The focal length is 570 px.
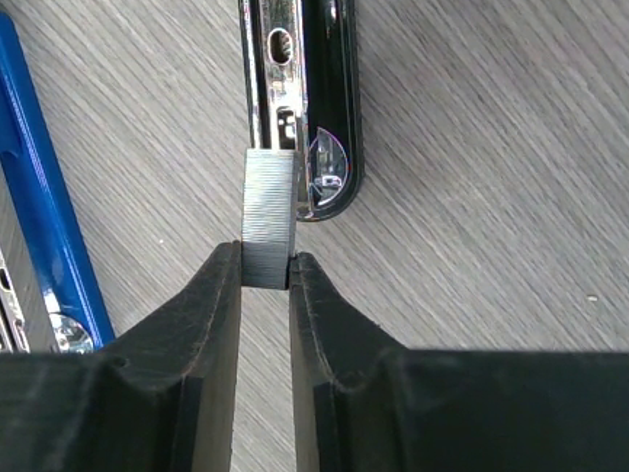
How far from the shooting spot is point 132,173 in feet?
0.678

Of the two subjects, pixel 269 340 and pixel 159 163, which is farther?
pixel 269 340

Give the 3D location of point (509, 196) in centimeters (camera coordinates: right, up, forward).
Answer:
(6.2, 1.3, 18.6)

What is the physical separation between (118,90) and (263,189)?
0.090 m

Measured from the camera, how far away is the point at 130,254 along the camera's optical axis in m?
0.222

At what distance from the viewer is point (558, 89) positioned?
170 mm

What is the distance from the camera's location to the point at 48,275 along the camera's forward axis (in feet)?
0.728

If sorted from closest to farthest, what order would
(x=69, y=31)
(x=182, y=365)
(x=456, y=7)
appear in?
1. (x=182, y=365)
2. (x=456, y=7)
3. (x=69, y=31)

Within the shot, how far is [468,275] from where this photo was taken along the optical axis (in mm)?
201

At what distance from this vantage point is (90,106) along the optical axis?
0.649ft

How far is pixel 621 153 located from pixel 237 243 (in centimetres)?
11.8

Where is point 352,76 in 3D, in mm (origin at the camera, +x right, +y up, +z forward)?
(11, 48, 170)

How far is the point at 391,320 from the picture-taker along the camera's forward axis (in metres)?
0.214

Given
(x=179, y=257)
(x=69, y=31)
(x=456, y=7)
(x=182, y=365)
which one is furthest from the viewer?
(x=179, y=257)

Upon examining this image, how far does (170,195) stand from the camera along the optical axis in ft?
0.681

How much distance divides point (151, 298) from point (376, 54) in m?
0.130

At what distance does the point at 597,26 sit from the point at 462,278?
0.290 ft

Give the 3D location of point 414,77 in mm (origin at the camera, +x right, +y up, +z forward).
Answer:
(31, 49, 175)

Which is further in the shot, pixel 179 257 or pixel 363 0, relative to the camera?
pixel 179 257

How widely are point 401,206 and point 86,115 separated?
11.8cm

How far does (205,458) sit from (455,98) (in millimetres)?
135

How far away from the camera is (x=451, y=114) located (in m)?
0.178

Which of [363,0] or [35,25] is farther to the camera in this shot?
[35,25]
